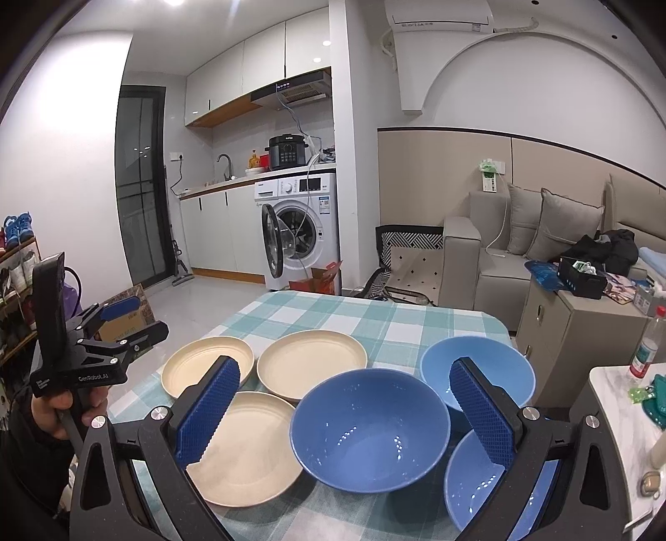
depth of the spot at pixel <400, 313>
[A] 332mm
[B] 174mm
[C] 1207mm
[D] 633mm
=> D
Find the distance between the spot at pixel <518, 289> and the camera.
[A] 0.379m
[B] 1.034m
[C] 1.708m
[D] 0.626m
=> B
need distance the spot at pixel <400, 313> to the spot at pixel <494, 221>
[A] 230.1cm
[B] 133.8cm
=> B
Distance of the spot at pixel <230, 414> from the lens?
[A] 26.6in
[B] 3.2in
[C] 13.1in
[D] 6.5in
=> C
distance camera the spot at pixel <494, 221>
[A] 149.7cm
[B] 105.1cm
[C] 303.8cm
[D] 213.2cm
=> A
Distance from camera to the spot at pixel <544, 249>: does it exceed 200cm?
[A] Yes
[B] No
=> B
